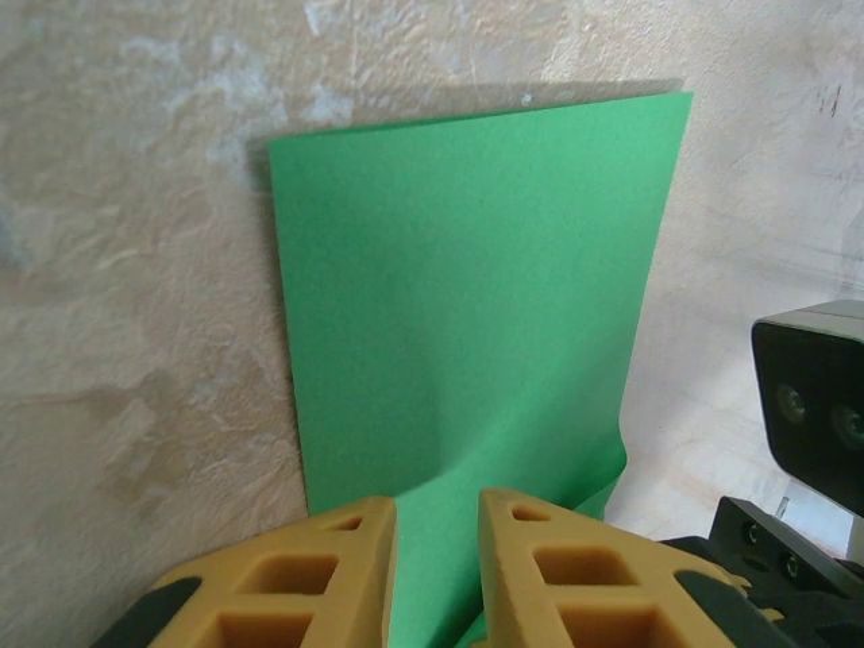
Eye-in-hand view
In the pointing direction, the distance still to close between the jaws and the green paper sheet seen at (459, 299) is 0.9 cm.
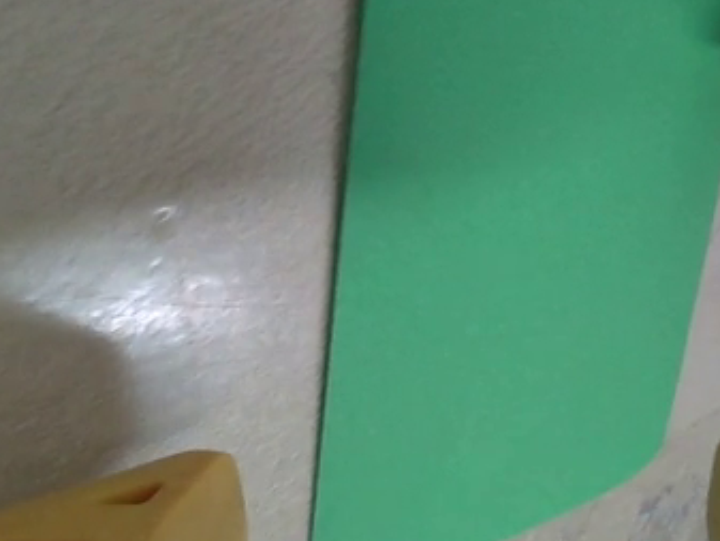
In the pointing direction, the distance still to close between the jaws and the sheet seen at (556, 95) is 5.9 cm.
